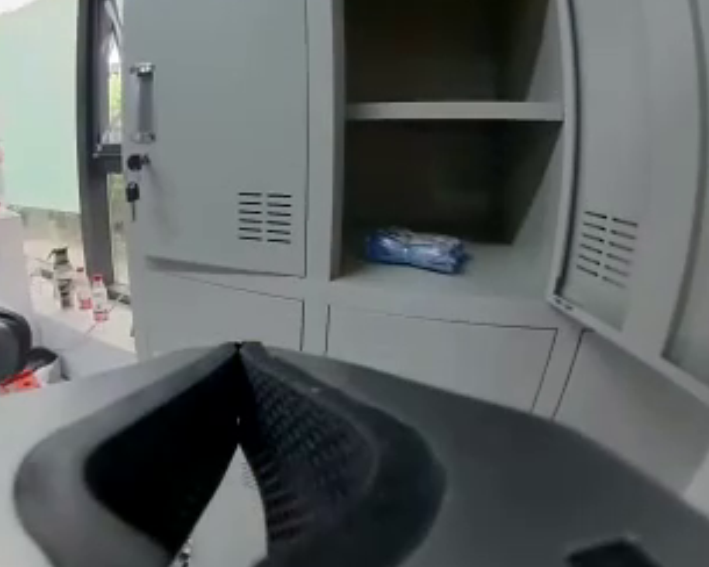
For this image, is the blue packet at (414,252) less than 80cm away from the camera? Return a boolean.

True

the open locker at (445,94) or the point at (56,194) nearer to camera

That would be the open locker at (445,94).

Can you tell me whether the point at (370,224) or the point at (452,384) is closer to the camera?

The point at (452,384) is nearer.

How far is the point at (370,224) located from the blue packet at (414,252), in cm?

Looks like 28.0cm.

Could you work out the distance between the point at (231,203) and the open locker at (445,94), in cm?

About 51.9cm apart.

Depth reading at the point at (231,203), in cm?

About 39.9cm from the camera.

